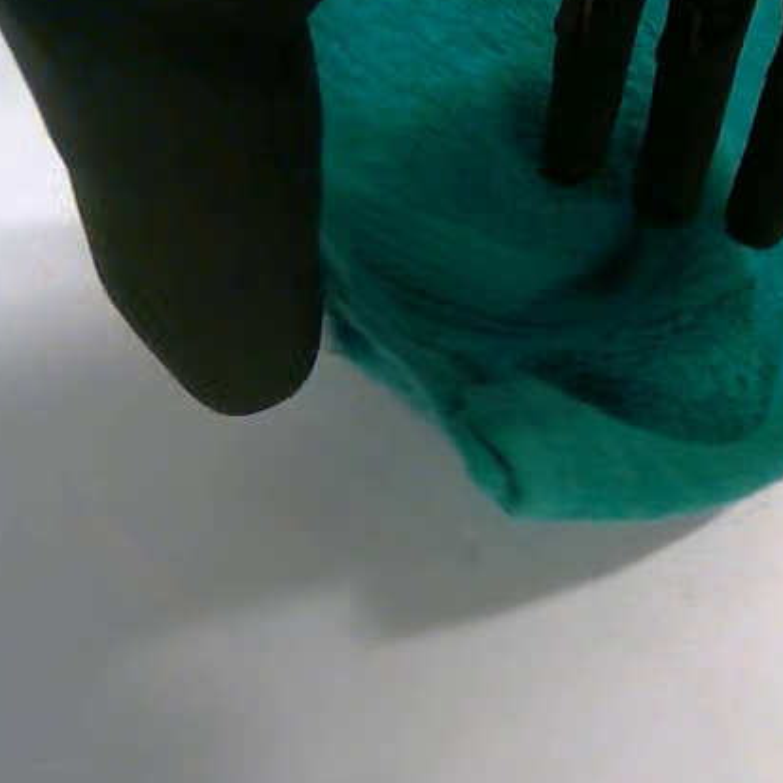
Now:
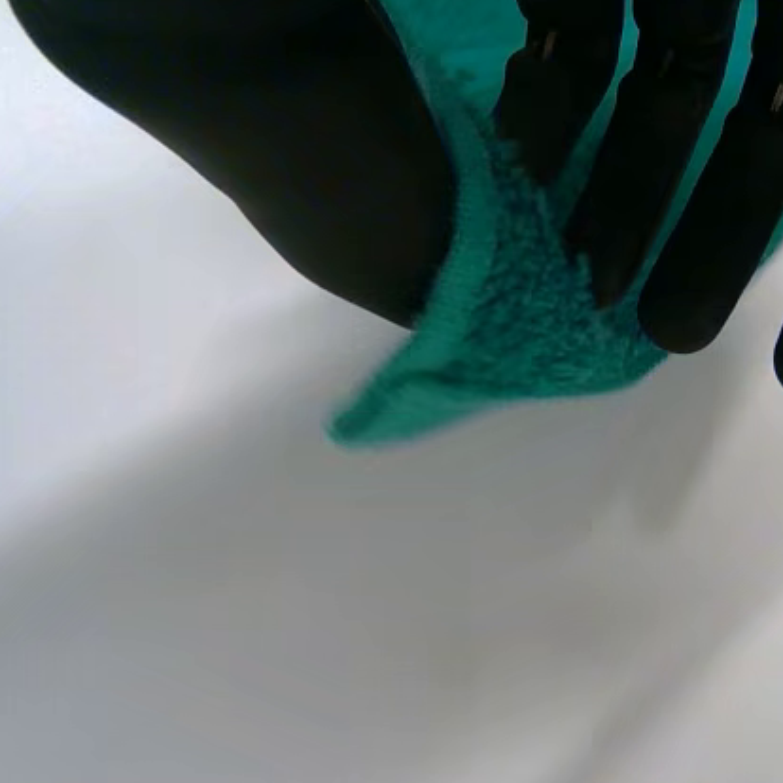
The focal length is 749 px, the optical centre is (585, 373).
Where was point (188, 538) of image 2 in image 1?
out of view
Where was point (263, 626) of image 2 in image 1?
out of view
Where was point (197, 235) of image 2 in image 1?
out of view
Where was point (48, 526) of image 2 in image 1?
out of view
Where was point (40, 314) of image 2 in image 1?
out of view
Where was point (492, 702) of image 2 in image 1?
out of view
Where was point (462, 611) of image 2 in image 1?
out of view
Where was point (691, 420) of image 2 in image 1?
out of view
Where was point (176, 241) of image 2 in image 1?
out of view
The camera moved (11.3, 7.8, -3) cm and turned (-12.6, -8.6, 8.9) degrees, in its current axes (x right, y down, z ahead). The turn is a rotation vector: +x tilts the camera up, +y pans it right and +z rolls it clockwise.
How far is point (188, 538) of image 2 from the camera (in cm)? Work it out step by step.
Match in image 1: out of view, so can't triangulate
Depth by eye ≈ 16.6 cm
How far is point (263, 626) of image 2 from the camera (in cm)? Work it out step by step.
Match in image 1: out of view, so can't triangulate
Depth by eye ≈ 16.6 cm
